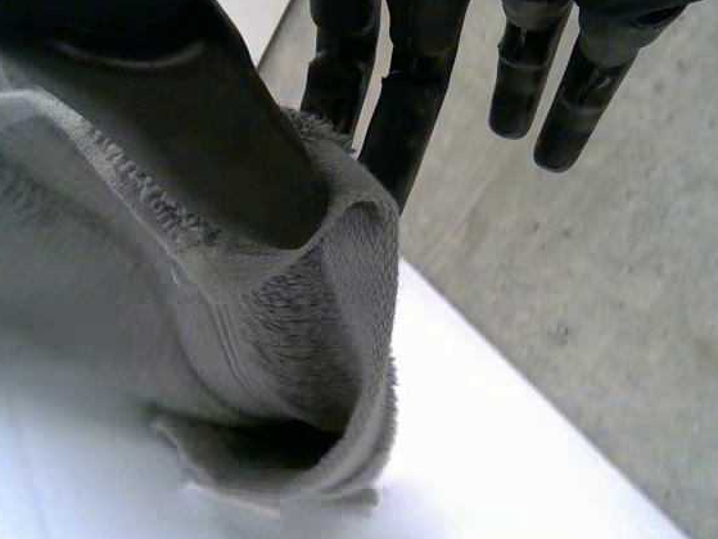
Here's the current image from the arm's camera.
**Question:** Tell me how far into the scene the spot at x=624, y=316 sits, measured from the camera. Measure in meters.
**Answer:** Looks like 0.563 meters.

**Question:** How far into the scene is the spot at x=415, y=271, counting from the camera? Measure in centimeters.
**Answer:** Estimated at 74.2 centimeters.

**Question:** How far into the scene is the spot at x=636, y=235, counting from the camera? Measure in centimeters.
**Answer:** Close to 56.4 centimeters.

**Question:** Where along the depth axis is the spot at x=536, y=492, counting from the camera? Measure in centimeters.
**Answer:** 41.9 centimeters from the camera.

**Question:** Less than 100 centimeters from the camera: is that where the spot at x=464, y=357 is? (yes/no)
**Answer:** yes

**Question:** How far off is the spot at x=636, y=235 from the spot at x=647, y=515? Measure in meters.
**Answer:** I get 0.293 meters.

